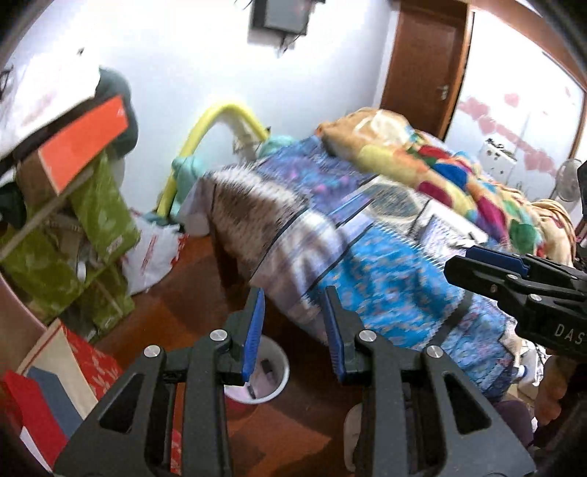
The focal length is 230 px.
Input: Is the camera more than 20 centimetres away from the white bin at x=284, y=371? Format: JSON
Output: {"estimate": true}
Input: Looking at this photo, what's the depth of the point at x=189, y=142? [centimeters] Format: JSON
Output: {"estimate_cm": 94.4}
Input: Which is nearer to us in this shot, the point at x=309, y=324 or the white plastic bag at x=150, y=256? Format: JSON
Output: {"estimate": "point at x=309, y=324"}
Input: Tell me how far into the scene the wooden floor at x=206, y=278 sits, measured from the camera. [centimeters] Format: JSON
Output: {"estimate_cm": 85.5}
Input: how far away is the point at x=388, y=331 from the camera in this shot
[centimeters] Format: JSON
Output: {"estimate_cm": 36.4}
Input: Does the camera see the point at x=406, y=88 from a shorter distance than the point at x=448, y=120? Format: JSON
Output: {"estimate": false}
